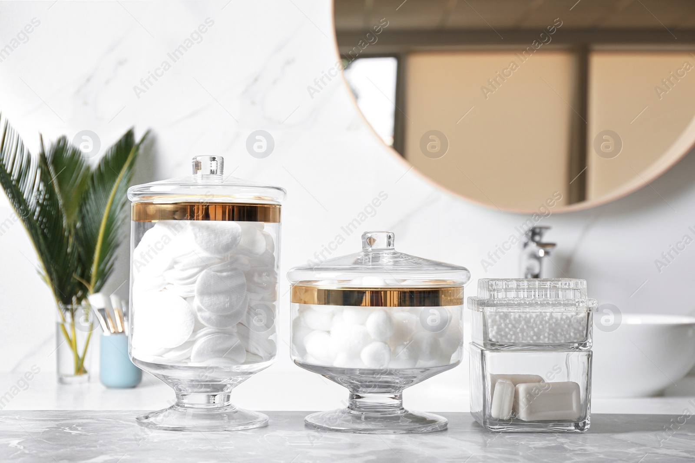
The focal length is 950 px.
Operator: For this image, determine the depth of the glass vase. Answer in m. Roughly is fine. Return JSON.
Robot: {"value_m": 1.6}
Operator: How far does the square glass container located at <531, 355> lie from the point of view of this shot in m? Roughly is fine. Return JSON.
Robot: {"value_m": 1.2}
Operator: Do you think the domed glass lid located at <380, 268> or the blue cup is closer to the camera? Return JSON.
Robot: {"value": "domed glass lid"}
